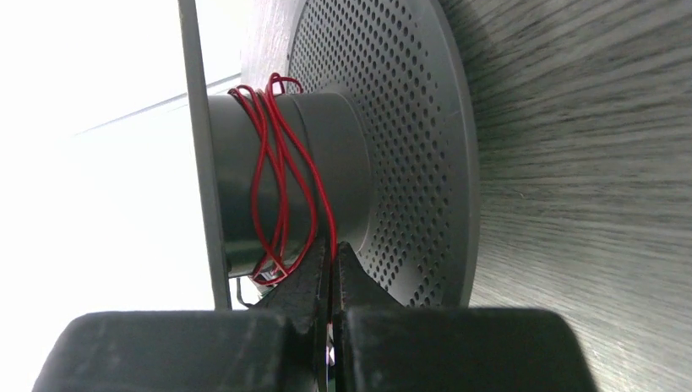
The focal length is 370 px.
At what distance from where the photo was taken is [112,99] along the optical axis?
0.65 m

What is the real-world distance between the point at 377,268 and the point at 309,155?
62 millimetres

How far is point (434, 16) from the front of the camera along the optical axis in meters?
0.11

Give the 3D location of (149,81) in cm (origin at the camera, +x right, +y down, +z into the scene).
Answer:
(-35.1, -20.4, 64.5)

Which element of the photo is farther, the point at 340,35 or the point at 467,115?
the point at 340,35

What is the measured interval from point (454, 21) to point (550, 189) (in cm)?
5.8

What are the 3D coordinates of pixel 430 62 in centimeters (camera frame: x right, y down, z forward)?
(2.7, -4.3, 11.8)

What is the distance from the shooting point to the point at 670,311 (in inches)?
3.47

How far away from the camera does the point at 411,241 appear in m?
0.14

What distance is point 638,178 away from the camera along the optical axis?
0.268ft

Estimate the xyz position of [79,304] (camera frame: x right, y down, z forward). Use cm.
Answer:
(-51.9, 21.2, 69.4)

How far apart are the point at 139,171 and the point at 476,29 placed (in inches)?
29.54

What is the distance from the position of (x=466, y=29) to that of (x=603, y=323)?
97 millimetres

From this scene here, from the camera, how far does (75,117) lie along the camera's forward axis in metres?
0.64

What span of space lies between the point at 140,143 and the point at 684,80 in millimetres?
795

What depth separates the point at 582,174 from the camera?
3.71 inches

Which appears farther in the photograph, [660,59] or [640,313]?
[640,313]

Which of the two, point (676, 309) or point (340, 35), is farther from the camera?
point (340, 35)

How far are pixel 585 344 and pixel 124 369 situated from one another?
0.14m

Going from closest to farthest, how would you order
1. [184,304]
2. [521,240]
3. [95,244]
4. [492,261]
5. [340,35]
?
[521,240]
[492,261]
[340,35]
[95,244]
[184,304]

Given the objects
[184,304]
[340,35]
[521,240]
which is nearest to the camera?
[521,240]

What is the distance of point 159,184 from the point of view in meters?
0.72

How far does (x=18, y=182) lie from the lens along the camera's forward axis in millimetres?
651
